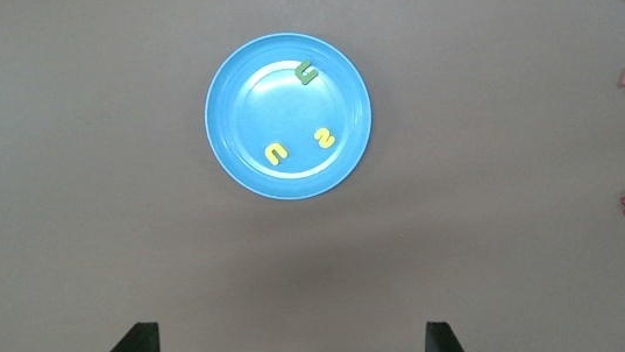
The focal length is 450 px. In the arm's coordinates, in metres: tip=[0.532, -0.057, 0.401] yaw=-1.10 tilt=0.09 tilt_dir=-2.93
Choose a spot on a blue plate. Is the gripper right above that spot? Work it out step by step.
Blue plate: pixel (289, 103)
Spot straight below the gripper: (321, 156)
Offset right in the picture ≈ -0.038 m
Offset up in the picture ≈ 0.066 m
Picture right, in the arm's axes = (cos(yaw), sin(yaw)) = (cos(-1.10), sin(-1.10)) = (0.454, -0.891)
Picture up, in the arm's axes = (-sin(yaw), cos(yaw)) = (0.891, 0.454)
Move = offset right × picture right + offset up × picture up = -0.038 × (0.454, -0.891) + 0.066 × (0.891, 0.454) = (0.042, 0.064) m
Goal = tip + move = (0.532, -0.057) + (0.042, 0.064) = (0.574, 0.007) m
Distance to move = √(0.042² + 0.064²) = 0.077 m
Lined up (within 0.02 m)? 0.077 ≥ 0.02, so no
